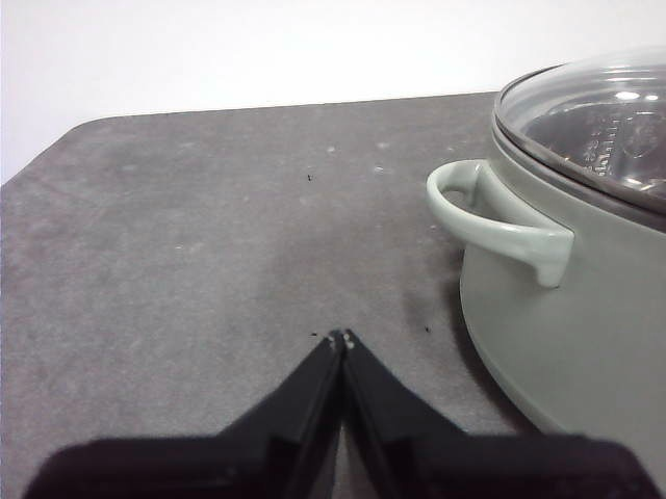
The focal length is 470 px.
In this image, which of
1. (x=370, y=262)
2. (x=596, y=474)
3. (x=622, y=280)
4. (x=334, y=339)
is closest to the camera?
(x=596, y=474)

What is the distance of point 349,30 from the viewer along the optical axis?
26.89 inches

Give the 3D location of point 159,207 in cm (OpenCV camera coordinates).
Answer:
(-17.8, -4.2, 46.6)

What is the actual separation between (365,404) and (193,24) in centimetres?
71.0

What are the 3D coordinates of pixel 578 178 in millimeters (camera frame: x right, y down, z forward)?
(85, -26, 170)

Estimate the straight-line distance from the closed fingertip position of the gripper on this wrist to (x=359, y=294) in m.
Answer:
0.20

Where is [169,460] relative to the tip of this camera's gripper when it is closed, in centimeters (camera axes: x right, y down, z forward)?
(-1.9, -0.3, -7.9)

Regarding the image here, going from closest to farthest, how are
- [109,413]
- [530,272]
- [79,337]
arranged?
[530,272], [109,413], [79,337]

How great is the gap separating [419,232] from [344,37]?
1.357ft

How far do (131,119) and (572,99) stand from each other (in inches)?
25.05

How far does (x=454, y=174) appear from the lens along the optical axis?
0.740 feet

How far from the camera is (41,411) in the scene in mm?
264

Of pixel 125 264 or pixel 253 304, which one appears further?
pixel 125 264

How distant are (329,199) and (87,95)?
0.48 meters

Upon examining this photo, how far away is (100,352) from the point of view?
30.0 cm

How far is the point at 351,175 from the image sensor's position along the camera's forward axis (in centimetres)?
50.9

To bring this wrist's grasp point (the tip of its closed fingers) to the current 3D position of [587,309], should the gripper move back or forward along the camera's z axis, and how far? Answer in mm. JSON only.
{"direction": "forward", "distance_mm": 47}

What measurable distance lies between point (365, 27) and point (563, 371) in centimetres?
61.1

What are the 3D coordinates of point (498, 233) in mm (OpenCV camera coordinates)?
(61, -6, 182)

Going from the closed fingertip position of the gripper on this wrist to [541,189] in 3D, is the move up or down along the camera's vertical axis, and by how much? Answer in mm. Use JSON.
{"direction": "up", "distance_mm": 50}

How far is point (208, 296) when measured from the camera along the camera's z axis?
343mm

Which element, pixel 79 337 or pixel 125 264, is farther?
pixel 125 264

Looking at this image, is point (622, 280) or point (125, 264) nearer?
point (622, 280)

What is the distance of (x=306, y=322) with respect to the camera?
31.4 cm

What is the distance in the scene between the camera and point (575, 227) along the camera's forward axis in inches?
6.83

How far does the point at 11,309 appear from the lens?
13.42 inches

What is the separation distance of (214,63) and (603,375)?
0.67 m
